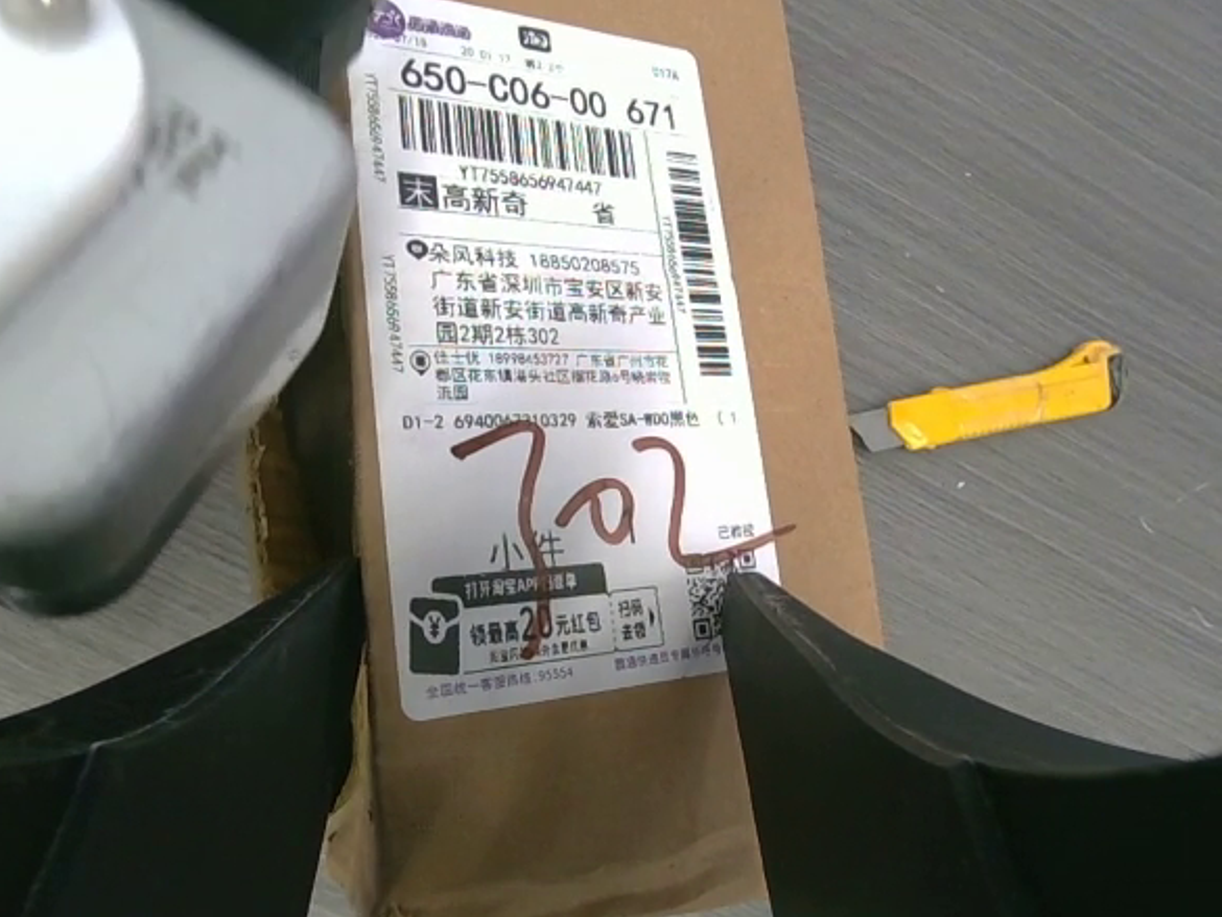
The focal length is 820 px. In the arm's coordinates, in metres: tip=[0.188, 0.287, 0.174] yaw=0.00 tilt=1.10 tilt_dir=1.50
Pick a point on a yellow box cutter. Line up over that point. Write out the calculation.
Yellow box cutter: at (1076, 389)
Where the gripper would land: (541, 592)
Error right in the picture ≈ 0.264 m
Error up in the picture ≈ 0.113 m
Picture right, in the arm's axes = (cos(yaw), sin(yaw)) = (cos(0.00), sin(0.00)) = (1.000, 0.000)
Picture up, in the arm's axes = (-sin(yaw), cos(yaw)) = (0.000, 1.000)
Move = error right * picture right + error up * picture up = 0.264 * (1.000, 0.000) + 0.113 * (0.000, 1.000) = (0.264, 0.113) m
New position = tip + move = (0.188, 0.287) + (0.264, 0.113) = (0.452, 0.400) m
Distance to move = sqrt(0.264^2 + 0.113^2) = 0.287 m
Lined up to begin with (within 0.02 m)? 0.287 >= 0.02, so no
